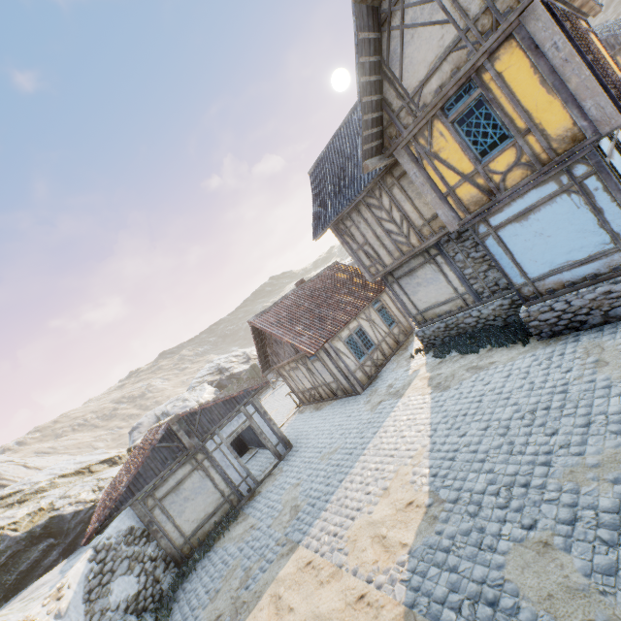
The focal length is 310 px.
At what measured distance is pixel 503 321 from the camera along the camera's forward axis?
36.4 ft

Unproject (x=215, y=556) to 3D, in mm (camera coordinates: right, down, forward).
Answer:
(-3161, 8219, 10375)

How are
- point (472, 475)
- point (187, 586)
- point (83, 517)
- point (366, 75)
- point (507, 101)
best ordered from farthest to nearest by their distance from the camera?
point (83, 517)
point (187, 586)
point (366, 75)
point (507, 101)
point (472, 475)

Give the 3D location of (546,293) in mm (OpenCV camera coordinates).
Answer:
(6486, -466, 8523)

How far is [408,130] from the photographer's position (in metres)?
8.67

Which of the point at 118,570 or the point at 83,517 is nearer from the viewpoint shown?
the point at 118,570

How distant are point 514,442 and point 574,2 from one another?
10.9m

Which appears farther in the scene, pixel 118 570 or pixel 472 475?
pixel 118 570

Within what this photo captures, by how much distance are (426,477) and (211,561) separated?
8.07m

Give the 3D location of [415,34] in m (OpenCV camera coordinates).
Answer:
(2.57, -6.73, 7.57)

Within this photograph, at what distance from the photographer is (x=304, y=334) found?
14922 mm

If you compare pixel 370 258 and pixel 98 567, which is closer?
pixel 98 567

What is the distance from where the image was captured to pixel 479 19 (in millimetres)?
6734

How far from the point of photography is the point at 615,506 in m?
4.38

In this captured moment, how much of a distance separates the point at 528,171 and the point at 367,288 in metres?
10.7

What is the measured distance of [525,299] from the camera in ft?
29.4

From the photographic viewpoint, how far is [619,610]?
3520mm

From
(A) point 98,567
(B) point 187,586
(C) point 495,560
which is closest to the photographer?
(C) point 495,560

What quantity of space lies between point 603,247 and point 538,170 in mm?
2365

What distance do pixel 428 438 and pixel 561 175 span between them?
7177 millimetres

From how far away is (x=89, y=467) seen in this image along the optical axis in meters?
23.7

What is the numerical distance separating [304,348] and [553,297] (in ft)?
30.1

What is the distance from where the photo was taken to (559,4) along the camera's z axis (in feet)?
23.9
